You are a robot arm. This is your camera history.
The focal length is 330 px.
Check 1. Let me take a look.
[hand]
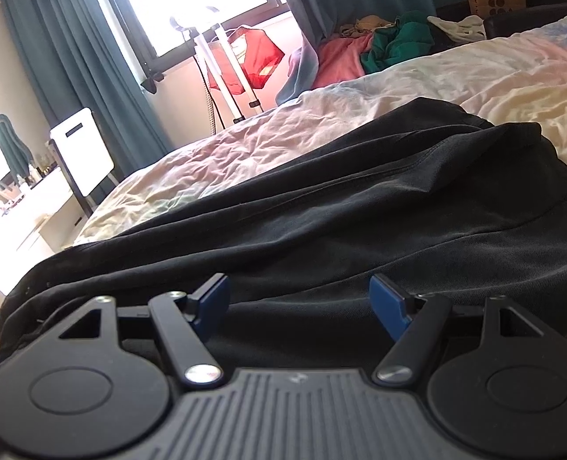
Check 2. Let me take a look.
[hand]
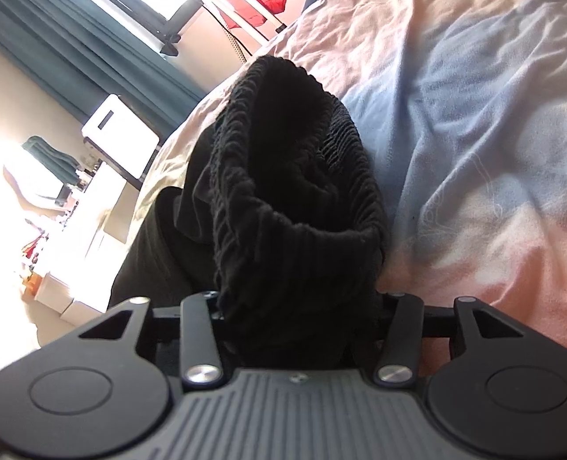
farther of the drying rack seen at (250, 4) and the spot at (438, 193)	drying rack seen at (250, 4)
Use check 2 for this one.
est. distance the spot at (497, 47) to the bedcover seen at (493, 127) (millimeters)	102
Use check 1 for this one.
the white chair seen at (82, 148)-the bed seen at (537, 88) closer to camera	bed
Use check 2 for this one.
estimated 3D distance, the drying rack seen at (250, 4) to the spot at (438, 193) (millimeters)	1340
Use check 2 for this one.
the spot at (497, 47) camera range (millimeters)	203
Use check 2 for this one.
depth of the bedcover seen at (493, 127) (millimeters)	175
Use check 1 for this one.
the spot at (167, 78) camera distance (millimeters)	1775
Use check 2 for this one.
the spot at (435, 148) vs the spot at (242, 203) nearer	spot at (242, 203)
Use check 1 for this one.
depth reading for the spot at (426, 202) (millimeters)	319
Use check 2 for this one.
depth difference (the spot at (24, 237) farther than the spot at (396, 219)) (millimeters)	1204
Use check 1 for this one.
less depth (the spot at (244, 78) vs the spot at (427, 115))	spot at (427, 115)
